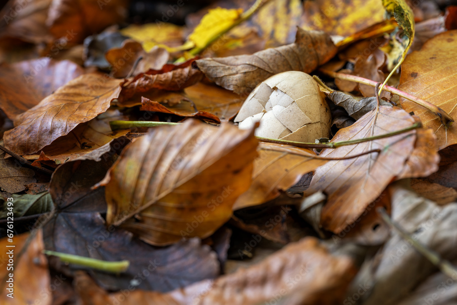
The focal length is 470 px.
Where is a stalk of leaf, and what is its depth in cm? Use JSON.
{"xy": [276, 141], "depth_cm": 15.0}
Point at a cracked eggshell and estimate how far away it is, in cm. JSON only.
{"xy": [287, 108], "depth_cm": 15.9}
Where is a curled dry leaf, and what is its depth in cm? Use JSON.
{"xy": [180, 180], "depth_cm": 12.6}
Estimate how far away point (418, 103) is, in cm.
15.7
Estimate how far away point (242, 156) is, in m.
0.122
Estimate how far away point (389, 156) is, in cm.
13.5
